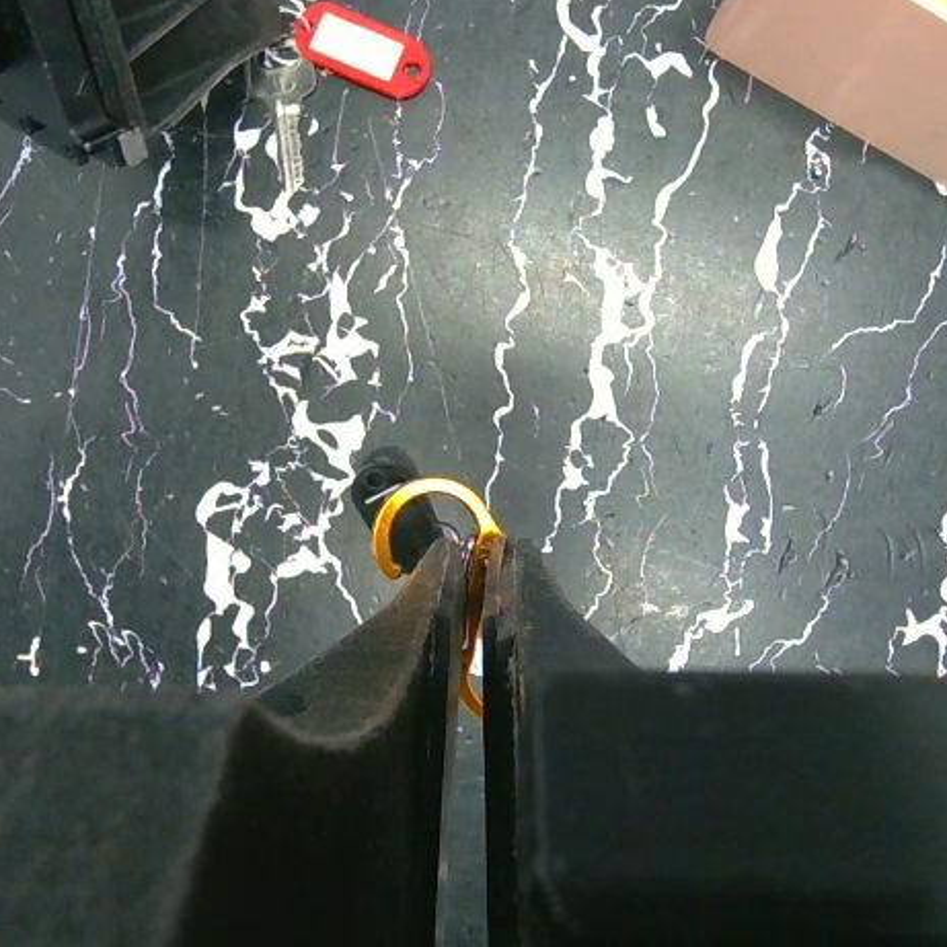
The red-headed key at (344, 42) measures 2.1 cm across.
